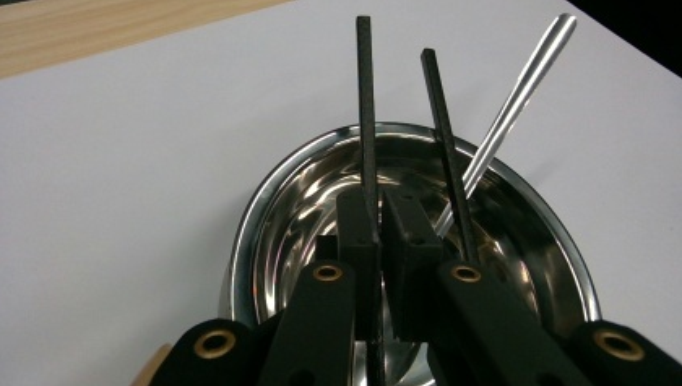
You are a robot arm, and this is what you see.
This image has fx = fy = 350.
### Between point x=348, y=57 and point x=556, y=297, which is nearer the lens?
point x=556, y=297

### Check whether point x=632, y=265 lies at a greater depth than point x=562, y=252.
Yes

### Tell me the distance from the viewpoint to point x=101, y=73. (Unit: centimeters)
21

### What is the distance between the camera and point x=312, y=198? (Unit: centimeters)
15

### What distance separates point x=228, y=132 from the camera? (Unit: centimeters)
20

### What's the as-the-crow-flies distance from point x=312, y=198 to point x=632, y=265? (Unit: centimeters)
20

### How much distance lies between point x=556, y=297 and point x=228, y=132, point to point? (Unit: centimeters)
18

